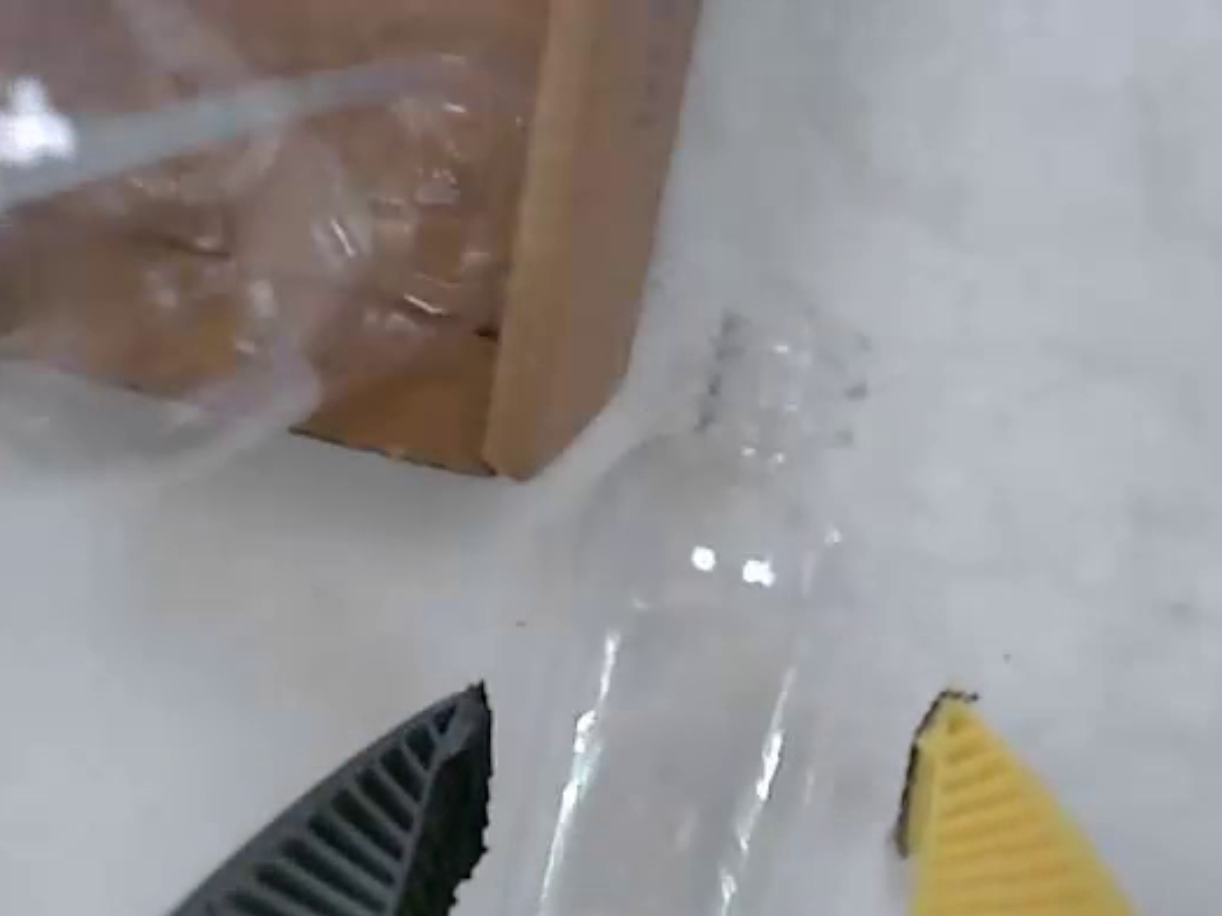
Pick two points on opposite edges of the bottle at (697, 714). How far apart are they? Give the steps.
True size ≈ 4.6 cm
Endpoints: (547, 694), (800, 728)
Size in pixels = sqrt((800 - 547)^2 + (728 - 694)^2) = 255 px
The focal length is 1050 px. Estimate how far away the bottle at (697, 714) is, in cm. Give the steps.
Distance from the camera = focal length * true size / size in pixels = 1050 * 4.6 / 255 = 18.9 cm
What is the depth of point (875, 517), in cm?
16.0
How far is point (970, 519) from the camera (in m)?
0.156
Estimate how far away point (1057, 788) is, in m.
0.166
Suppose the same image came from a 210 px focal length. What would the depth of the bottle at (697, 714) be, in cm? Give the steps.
Distance from the camera = focal length * true size / size in pixels = 210 * 4.6 / 255 = 3.8 cm
